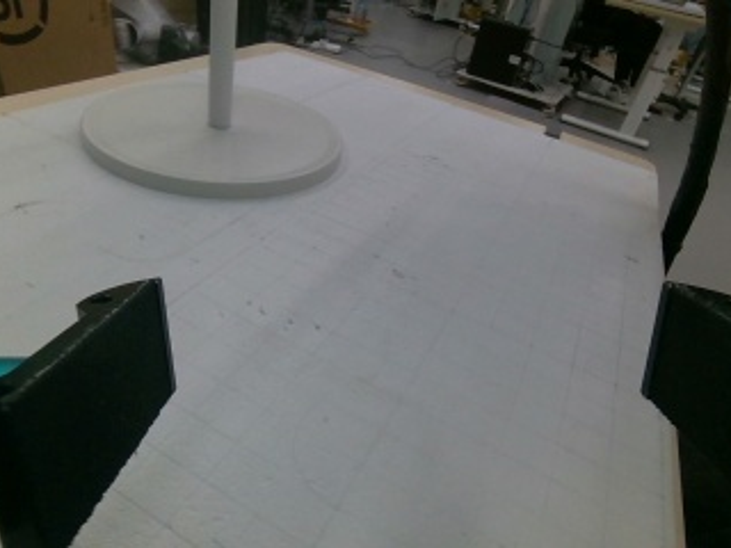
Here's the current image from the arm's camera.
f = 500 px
The camera is separated from the spot at pixel <131, 44> by 2.507 m.
From the spot at pixel <314, 514> to the spot at pixel <567, 167> it is 0.502 m.
The distance between the lens and the spot at pixel <400, 393> is 0.238 m.
Comparing the spot at pixel <108, 444> and the spot at pixel <574, 453>, the more distant object is the spot at pixel <574, 453>.
The spot at pixel <574, 453> and the spot at pixel <400, 393> sit about 0.084 m from each other.
